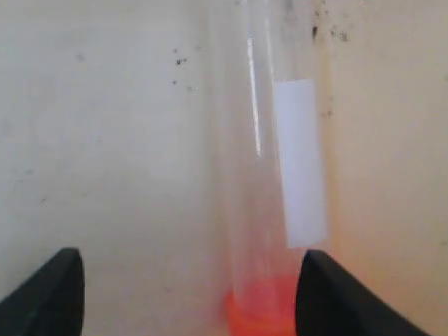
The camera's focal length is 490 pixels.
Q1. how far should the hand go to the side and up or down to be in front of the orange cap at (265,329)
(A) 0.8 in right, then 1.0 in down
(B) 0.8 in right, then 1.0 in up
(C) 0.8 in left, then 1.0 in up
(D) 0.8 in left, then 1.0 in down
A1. A

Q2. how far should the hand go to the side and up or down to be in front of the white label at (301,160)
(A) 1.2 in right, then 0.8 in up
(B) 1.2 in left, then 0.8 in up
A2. A

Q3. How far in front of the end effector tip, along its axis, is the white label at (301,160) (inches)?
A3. 1.3 in

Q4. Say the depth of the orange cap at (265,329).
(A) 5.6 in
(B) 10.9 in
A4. A

